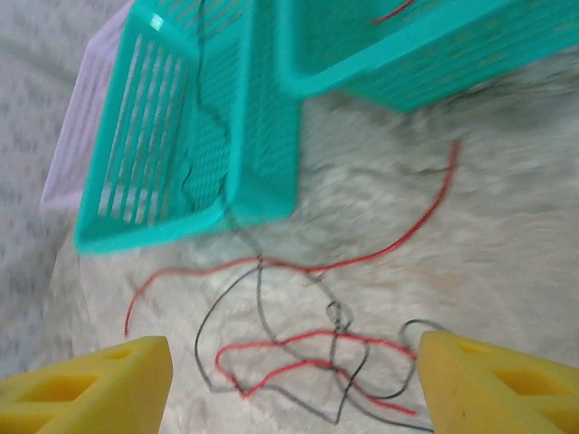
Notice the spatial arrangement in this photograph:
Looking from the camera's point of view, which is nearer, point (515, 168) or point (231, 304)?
point (515, 168)

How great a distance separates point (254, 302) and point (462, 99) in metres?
0.239

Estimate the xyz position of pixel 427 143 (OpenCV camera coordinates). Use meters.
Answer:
(0.101, -0.055, 0.260)

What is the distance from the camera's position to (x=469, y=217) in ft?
0.747

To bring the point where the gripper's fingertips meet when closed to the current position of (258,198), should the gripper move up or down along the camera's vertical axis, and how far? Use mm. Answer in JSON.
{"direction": "up", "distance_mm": 50}

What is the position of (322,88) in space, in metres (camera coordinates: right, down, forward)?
(0.018, -0.072, 0.195)

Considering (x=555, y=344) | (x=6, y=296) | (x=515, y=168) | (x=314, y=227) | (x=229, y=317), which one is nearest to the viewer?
(x=555, y=344)

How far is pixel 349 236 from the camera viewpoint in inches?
11.07

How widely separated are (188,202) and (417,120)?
0.287 metres

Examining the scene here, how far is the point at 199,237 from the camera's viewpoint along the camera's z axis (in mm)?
410

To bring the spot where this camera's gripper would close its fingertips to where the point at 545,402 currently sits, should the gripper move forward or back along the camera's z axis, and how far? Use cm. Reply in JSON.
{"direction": "back", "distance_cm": 3.4}

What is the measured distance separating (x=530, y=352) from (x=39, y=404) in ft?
0.721

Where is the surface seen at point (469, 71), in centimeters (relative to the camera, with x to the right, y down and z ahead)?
(11.1, -9.1, 21.8)

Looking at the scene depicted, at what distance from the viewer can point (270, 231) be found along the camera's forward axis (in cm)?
33.9

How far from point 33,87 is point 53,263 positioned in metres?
0.391

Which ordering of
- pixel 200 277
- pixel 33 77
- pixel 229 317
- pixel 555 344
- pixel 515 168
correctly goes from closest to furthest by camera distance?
pixel 555 344
pixel 515 168
pixel 229 317
pixel 200 277
pixel 33 77

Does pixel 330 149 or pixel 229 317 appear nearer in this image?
pixel 330 149

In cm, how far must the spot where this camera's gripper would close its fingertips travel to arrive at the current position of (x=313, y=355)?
19.6

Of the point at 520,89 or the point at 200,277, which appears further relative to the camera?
the point at 200,277

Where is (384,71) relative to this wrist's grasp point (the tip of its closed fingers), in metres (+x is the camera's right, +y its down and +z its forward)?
(0.052, -0.118, 0.105)

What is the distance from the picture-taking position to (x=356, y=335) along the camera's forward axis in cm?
25.6

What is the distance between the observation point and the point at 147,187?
1.421 ft

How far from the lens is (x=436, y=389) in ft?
0.276

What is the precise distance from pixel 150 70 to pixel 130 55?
0.028 metres

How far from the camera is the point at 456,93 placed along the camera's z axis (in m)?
0.254

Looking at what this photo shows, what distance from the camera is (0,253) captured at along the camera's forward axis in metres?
0.683

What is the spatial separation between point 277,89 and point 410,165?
0.421 feet
